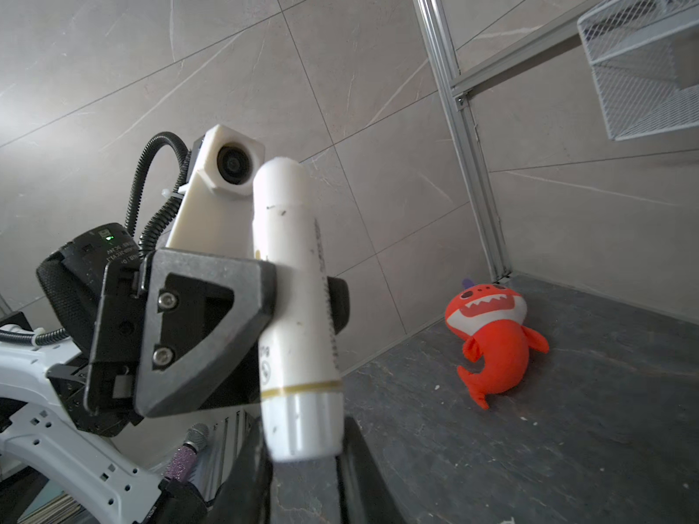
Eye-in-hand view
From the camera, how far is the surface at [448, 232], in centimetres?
~77.1 centimetres

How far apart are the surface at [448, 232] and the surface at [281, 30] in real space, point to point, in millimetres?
~561 millimetres

